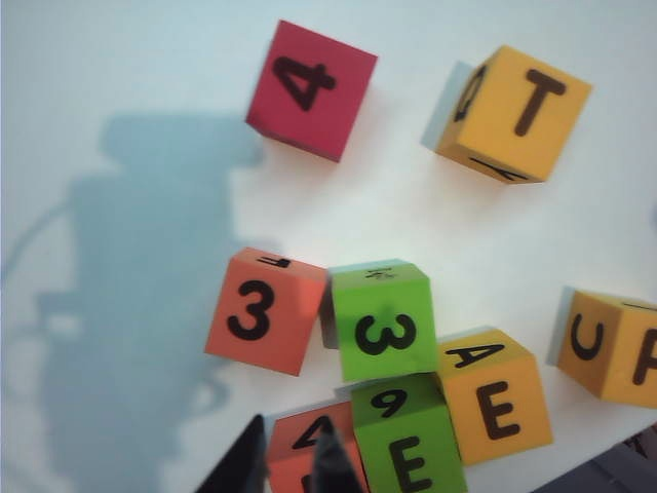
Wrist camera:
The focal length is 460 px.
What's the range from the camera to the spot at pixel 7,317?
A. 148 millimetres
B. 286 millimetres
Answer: B
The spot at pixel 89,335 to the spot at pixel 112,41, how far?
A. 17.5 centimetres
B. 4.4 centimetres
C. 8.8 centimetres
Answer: A
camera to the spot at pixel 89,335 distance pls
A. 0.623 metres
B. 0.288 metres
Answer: B
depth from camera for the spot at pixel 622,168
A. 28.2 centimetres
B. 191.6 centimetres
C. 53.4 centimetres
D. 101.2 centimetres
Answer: A
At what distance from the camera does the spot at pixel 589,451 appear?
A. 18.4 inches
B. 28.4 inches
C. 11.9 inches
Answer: C
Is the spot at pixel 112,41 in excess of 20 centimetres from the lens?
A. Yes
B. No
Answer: A
